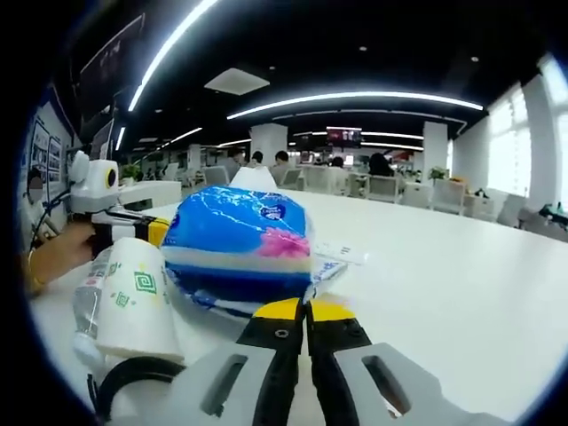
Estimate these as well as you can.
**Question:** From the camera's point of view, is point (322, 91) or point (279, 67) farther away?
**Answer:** point (322, 91)

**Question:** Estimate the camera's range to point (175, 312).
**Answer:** approx. 14.4 cm

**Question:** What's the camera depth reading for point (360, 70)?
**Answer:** approx. 248.5 cm

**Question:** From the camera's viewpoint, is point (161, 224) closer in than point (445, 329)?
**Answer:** no

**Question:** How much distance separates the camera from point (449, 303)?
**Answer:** approx. 16.2 cm

